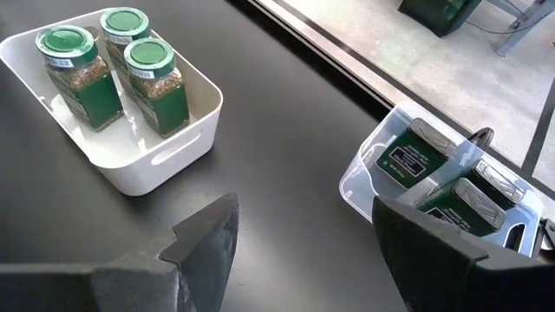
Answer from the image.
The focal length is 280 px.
- Would shoving the glossy round green lid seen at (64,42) rightward bring it closer to the middle of the picture?
- yes
- To find the glossy round green lid in a copy of this photo flipped top-to-bottom, should you look on the left or right?
- left
